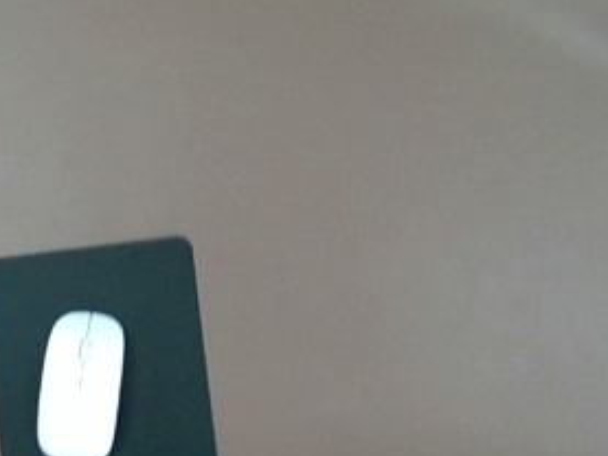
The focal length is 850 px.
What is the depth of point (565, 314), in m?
0.66
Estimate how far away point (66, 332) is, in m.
0.63
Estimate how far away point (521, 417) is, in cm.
65.6
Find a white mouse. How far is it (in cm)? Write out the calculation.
Position in the image: (84, 367)
Opposite edges: (43, 383), (119, 393)
Apparent span = √((119 - 43)² + (393 - 383)²) = 77 px
Physical span ≈ 5.6 cm
Distance from the camera = focal length · physical span / apparent span = 850 · 5.6 / 77 = 61.8 cm
